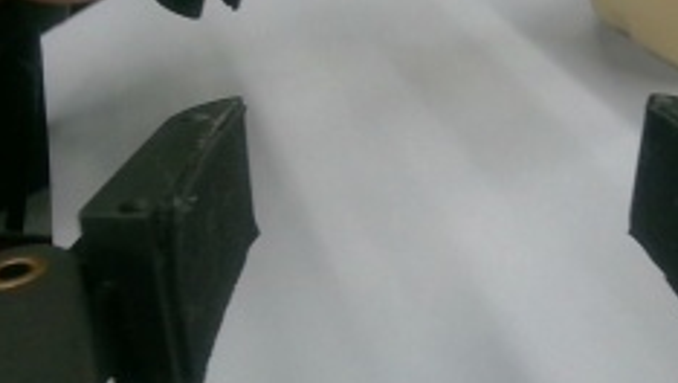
Depth-wise, of pixel (381, 166) and pixel (650, 13), the nearer is pixel (650, 13).
With pixel (256, 329) set to zero depth, pixel (453, 18) sits at 7.7 centimeters.
Along the camera's viewing axis, pixel (146, 18) is 46.6 centimeters out.
The distance between the lens and pixel (525, 262) is 22.0 centimeters.
The range from the camera to pixel (204, 207) is 8.3 centimeters.
